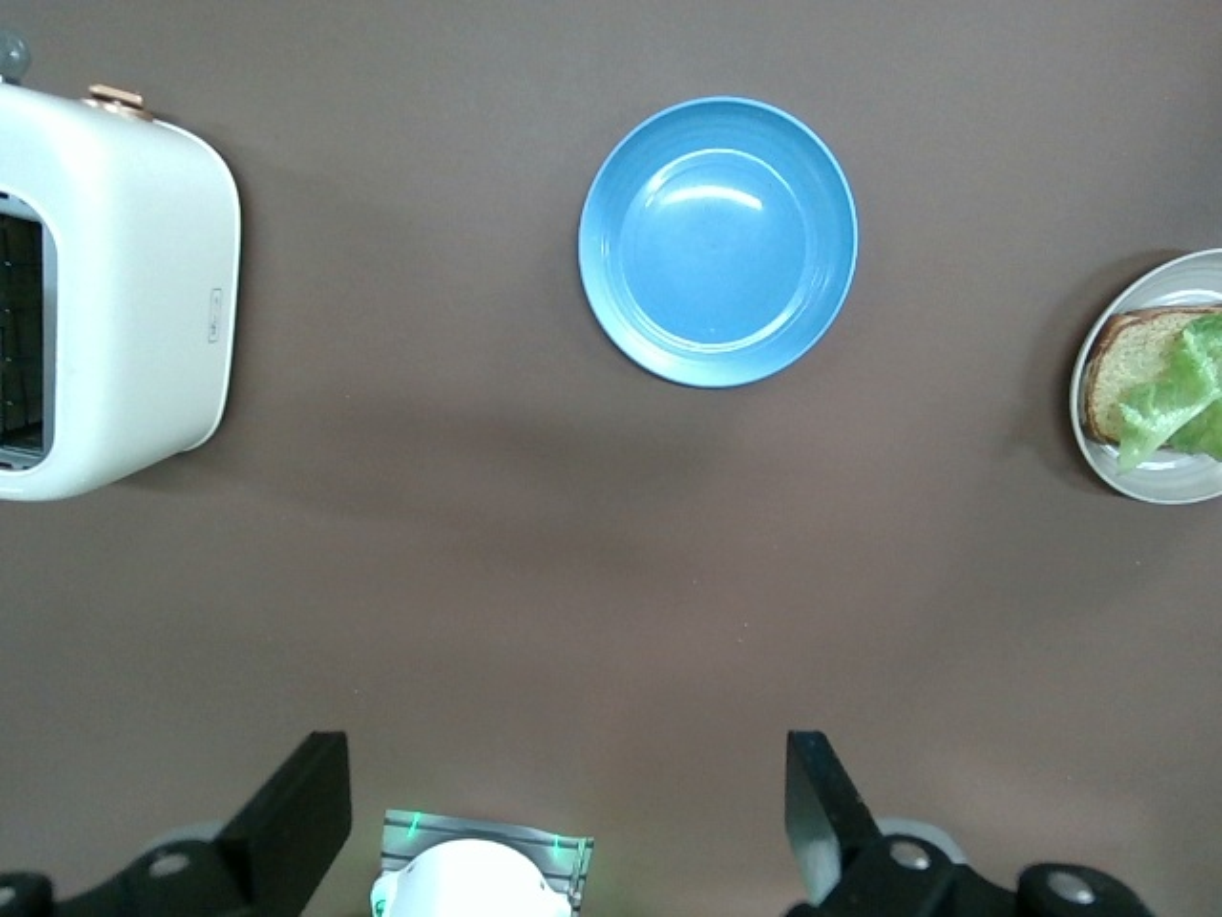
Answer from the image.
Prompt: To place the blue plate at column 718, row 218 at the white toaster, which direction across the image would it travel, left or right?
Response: left

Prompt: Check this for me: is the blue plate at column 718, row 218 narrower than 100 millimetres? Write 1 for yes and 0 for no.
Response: 0

